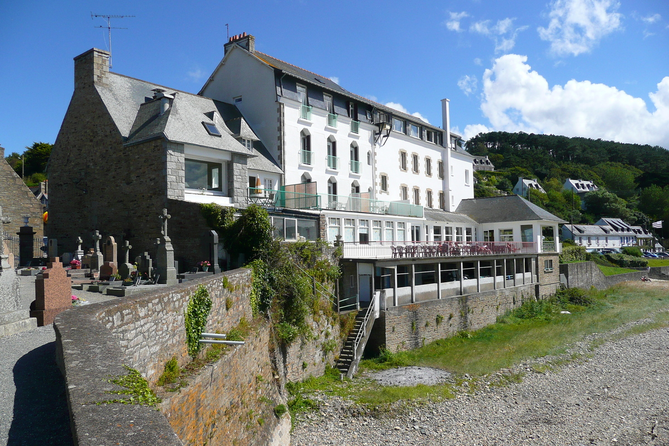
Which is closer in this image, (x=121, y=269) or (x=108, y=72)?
(x=121, y=269)

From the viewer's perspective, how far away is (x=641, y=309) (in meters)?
31.2

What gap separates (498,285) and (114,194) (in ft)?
69.3

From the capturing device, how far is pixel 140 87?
23.8 metres

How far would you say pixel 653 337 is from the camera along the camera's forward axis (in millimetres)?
24500

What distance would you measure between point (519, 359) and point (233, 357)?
1436 centimetres

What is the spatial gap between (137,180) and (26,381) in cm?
1530

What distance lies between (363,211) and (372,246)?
493 cm

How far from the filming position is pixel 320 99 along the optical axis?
27781 mm

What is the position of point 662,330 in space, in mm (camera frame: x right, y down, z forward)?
(17768, 5822, 25844)

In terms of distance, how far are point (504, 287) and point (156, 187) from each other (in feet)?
66.1

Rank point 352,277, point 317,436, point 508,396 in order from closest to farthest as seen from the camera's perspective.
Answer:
point 317,436, point 508,396, point 352,277

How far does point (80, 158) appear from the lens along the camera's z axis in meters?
22.9

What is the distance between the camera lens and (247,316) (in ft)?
43.3

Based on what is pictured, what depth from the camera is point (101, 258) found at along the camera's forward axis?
1870cm

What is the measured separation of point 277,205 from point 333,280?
5872mm

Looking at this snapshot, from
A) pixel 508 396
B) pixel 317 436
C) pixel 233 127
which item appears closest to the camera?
pixel 317 436

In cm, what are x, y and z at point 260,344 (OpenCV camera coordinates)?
(-205, 337, 1323)

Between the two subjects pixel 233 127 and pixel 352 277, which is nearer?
pixel 352 277

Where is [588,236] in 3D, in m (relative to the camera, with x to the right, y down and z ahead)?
(35.88, 1.93, 67.31)

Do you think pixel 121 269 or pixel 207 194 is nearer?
pixel 121 269

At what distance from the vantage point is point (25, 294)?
13.9 meters

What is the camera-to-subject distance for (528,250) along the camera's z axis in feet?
102
